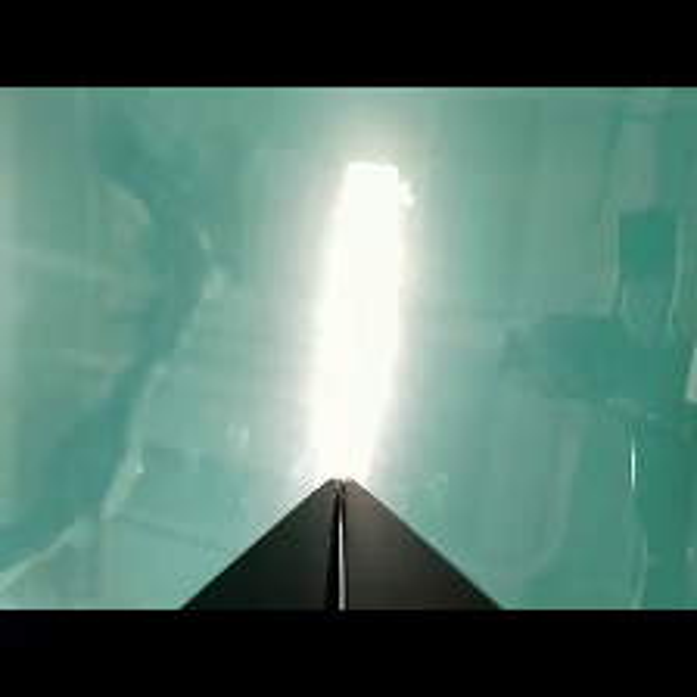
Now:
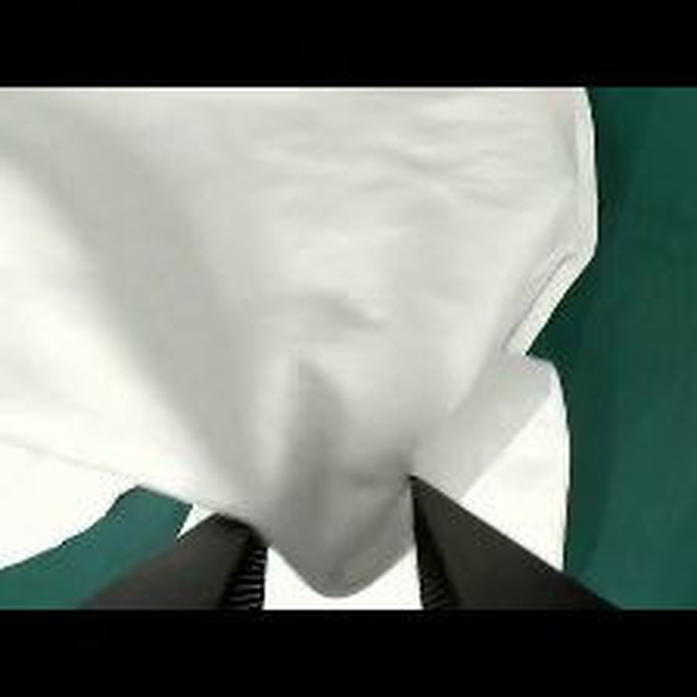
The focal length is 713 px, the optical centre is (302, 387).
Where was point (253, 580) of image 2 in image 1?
on the gripper
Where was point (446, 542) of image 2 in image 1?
on the gripper
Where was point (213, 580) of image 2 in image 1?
on the gripper
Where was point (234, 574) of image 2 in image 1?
on the gripper
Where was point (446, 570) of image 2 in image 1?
on the gripper
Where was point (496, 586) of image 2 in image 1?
on the gripper
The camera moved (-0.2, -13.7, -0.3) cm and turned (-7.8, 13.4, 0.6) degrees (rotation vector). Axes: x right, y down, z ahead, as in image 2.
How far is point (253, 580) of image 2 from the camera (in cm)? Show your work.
Same point in image 1: it moves with the camera, so can't triangulate
Depth by eye: about 14.8 cm
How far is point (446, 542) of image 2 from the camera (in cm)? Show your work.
Same point in image 1: it moves with the camera, so can't triangulate
Depth by eye: about 13.3 cm
